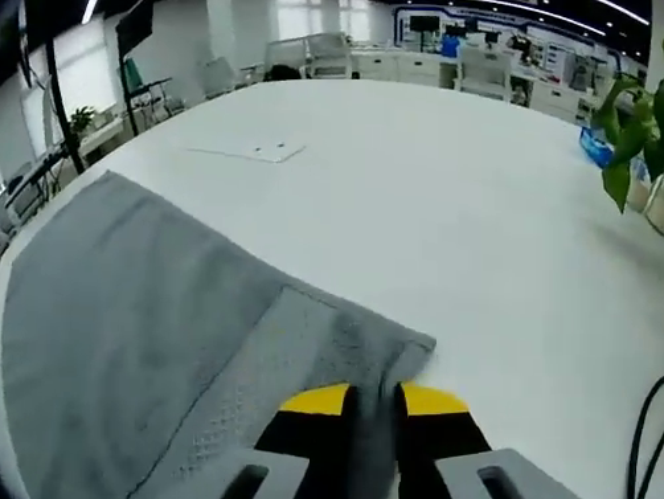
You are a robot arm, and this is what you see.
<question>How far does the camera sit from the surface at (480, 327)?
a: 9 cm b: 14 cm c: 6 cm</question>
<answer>b: 14 cm</answer>
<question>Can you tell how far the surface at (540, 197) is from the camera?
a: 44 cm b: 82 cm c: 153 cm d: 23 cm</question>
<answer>d: 23 cm</answer>
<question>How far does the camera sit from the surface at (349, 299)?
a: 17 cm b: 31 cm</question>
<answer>a: 17 cm</answer>
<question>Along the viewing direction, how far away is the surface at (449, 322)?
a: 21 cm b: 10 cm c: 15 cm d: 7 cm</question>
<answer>c: 15 cm</answer>
